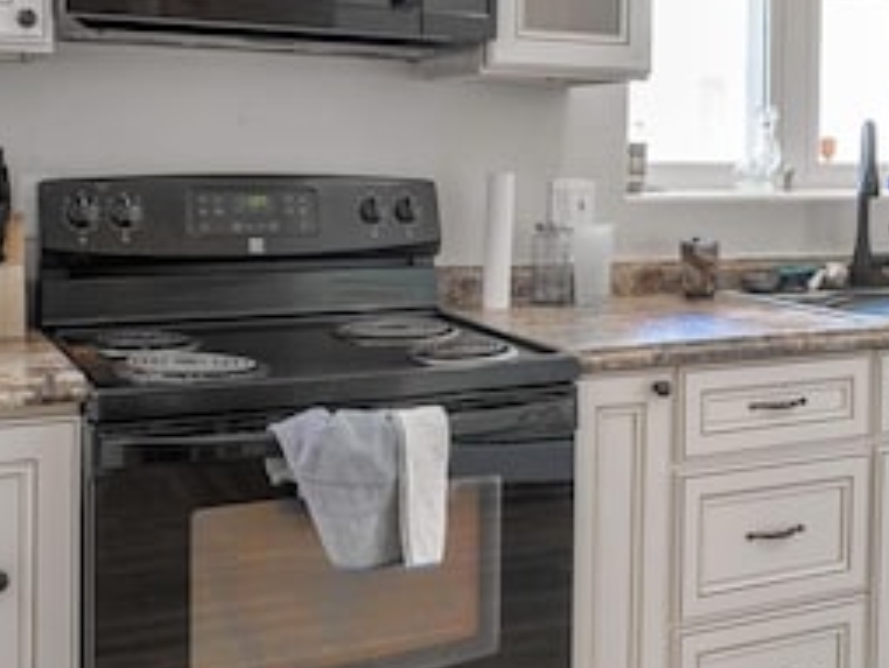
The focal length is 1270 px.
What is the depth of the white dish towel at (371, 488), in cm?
179.0
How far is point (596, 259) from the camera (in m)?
2.74
